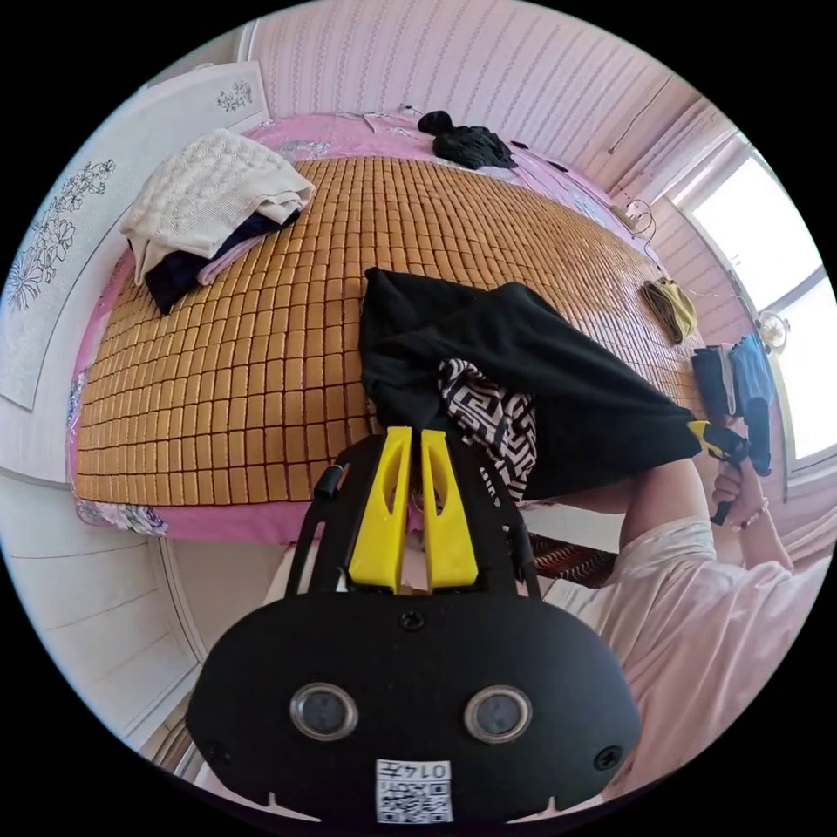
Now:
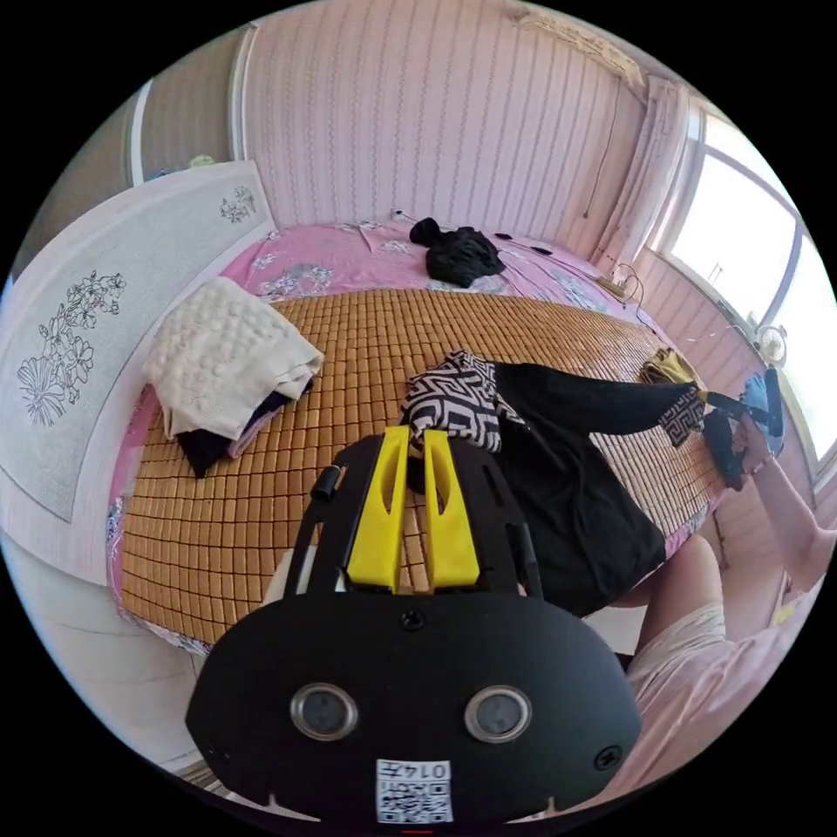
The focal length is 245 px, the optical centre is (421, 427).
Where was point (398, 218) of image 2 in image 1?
[408, 112]
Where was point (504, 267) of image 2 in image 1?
[515, 165]
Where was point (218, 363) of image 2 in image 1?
[205, 187]
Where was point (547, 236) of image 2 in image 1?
[565, 159]
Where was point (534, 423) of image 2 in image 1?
moved
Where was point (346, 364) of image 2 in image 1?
[337, 204]
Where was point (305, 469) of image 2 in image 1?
[279, 287]
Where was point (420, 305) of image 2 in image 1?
[423, 172]
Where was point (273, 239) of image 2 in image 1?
[267, 126]
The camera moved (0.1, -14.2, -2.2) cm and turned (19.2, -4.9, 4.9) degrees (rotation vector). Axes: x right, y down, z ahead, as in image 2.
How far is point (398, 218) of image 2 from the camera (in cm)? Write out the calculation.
Same point in image 1: (408, 112)
Lens distortion: too large to triangulate
Depth by eye ≈ 123.6 cm
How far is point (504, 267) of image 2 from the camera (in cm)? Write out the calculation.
Same point in image 1: (515, 165)
Lens distortion: too large to triangulate
Depth by eye ≈ 90.8 cm
